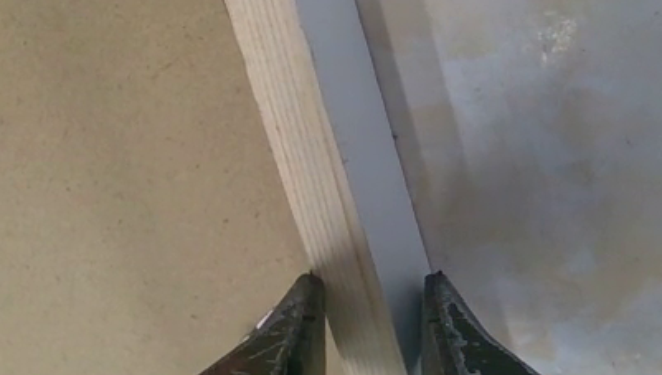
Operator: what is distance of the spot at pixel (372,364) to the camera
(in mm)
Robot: Approximately 149 millimetres.
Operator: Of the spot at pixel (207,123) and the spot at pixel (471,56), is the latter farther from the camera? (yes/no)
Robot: No
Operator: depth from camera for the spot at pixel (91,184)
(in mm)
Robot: Roughly 192 millimetres from the viewpoint.
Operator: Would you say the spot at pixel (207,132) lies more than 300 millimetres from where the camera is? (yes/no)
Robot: No
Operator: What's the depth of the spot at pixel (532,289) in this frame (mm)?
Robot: I'd estimate 142 millimetres.
